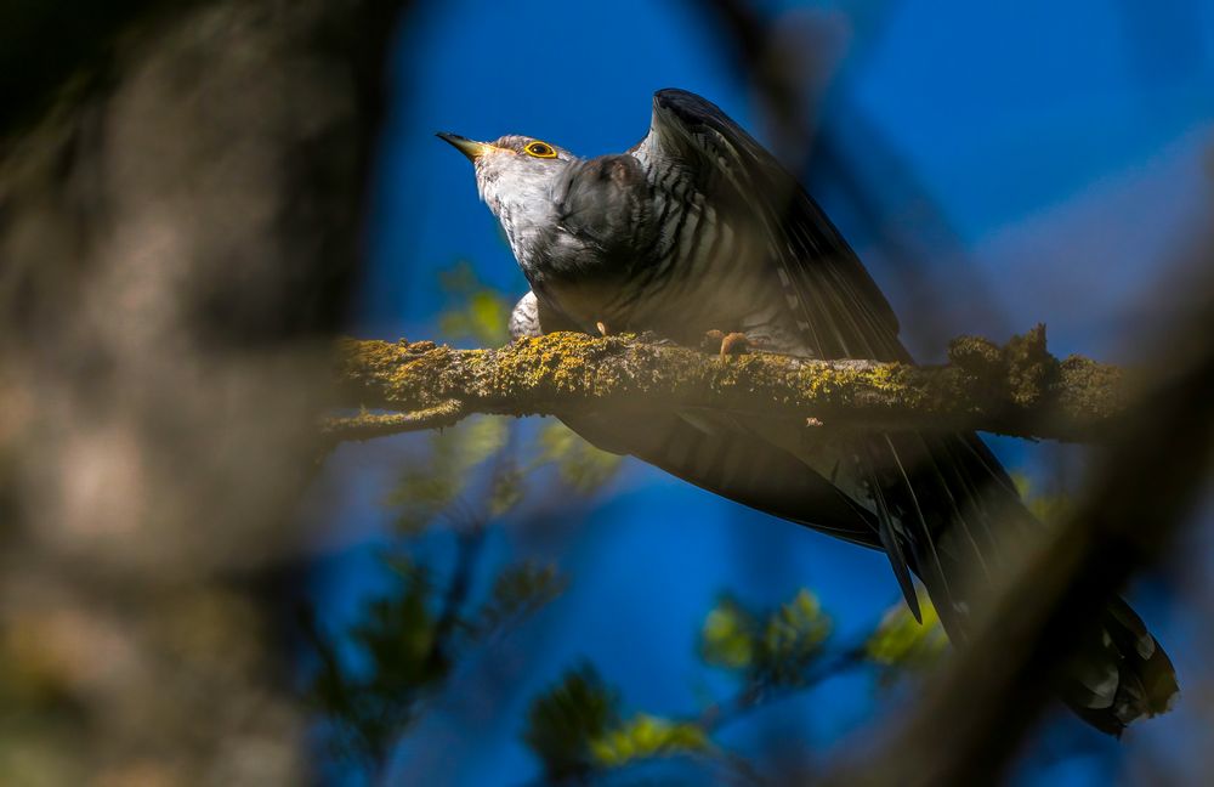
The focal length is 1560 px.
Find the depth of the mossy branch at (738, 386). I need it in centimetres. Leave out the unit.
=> 47.3
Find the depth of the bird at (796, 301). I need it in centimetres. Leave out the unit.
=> 53.8
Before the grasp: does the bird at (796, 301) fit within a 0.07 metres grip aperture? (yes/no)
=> no
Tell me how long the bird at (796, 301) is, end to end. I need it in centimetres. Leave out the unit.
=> 32.9
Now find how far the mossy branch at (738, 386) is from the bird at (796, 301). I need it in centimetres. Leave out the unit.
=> 7.6
